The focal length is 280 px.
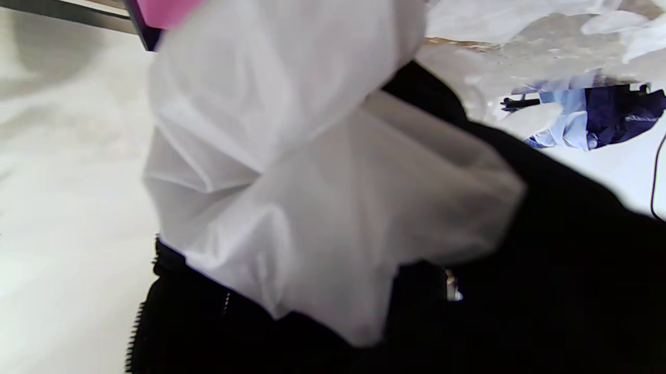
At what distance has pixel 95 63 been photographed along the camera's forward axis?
0.345m

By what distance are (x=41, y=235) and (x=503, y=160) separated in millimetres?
475

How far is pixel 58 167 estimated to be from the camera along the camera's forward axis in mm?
339

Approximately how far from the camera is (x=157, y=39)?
19.2 centimetres

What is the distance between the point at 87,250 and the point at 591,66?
750 millimetres

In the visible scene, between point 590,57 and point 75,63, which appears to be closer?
point 75,63

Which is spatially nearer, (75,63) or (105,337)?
(75,63)

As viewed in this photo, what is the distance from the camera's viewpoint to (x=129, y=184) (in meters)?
0.391

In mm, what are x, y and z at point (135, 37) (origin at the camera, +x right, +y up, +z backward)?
(-246, 194, -367)

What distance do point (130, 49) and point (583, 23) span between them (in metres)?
0.522

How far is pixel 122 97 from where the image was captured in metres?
0.369

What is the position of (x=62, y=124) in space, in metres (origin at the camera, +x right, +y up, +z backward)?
(-0.312, 0.073, -0.335)

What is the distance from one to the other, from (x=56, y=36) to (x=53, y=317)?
0.344m

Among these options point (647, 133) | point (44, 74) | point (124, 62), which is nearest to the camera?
point (44, 74)

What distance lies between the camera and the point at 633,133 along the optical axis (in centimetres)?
90.8

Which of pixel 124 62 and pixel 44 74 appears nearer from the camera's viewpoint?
pixel 44 74

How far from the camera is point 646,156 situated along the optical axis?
98.7 centimetres

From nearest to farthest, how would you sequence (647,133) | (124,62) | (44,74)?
1. (44,74)
2. (124,62)
3. (647,133)

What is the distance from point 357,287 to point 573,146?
1.321 m

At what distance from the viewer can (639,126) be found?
0.877 m

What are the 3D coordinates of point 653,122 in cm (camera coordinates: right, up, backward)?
(101.6, 19.5, -85.3)

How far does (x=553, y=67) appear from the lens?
44.5cm

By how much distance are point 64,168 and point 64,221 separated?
67mm
